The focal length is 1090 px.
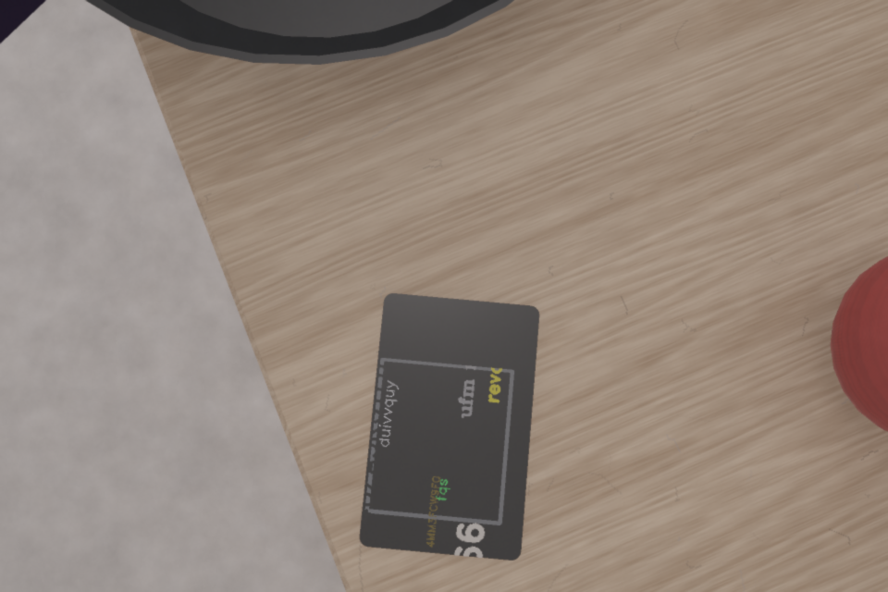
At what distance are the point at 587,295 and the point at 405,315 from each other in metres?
0.063

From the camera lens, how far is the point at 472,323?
1.234 ft

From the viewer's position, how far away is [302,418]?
0.371m

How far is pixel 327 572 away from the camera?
1213 mm

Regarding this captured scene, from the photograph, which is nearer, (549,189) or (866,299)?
(866,299)

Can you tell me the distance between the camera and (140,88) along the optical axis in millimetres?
1312

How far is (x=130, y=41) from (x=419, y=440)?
3.555ft

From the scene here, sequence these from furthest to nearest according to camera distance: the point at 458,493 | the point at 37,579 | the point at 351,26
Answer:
the point at 37,579 → the point at 351,26 → the point at 458,493

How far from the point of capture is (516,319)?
37.6cm

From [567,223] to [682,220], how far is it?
0.132 ft

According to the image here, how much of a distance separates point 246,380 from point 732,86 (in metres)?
0.935

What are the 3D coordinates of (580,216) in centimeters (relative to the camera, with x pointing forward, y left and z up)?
(38.4, -4.8, 2.8)

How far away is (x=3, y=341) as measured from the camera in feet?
4.128

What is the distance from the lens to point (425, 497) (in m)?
0.366

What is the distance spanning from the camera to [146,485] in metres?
1.230

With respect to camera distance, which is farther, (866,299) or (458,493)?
(458,493)

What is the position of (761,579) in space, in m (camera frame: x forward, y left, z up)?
(0.362, -0.105, -0.094)
